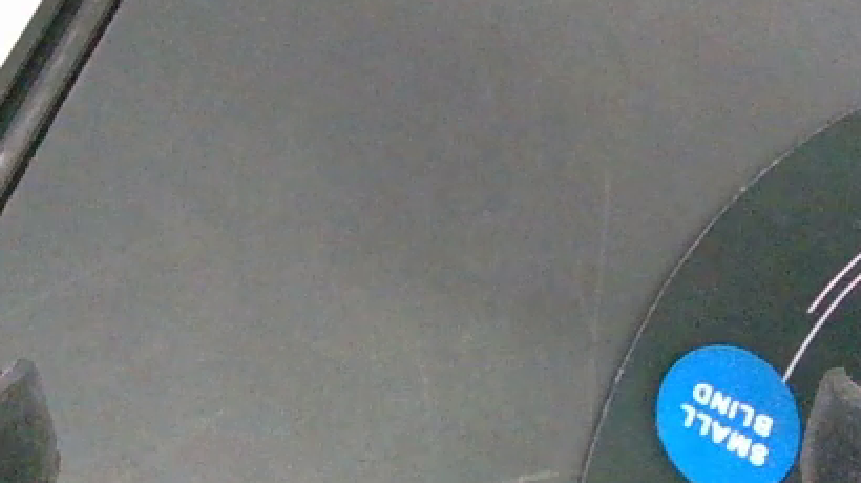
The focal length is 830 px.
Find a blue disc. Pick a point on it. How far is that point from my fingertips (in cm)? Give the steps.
Where the fingertips would meet: pixel (432, 423), depth ≈ 9.6 cm
Blue disc: pixel (729, 418), depth ≈ 27.3 cm
Ahead = object depth - fingertip depth = 27.3 - 9.6 = 17.7 cm
Right of the fingertips ≈ 10.0 cm
Down from the fingertips ≈ 6.0 cm
Total distance = √(ahead² + right² + down²) = √(17.7² + 10.0² + 6.0²) = 21.2 cm
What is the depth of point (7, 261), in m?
0.290
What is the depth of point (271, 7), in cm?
33.4
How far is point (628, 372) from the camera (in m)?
0.282
